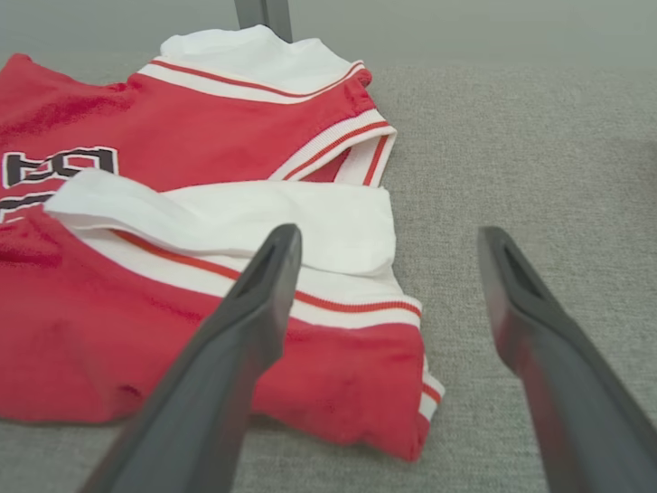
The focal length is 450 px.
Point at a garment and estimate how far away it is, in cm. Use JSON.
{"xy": [22, 319], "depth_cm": 14.8}
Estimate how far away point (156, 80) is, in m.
0.284
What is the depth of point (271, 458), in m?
0.138
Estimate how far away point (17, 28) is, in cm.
66.7
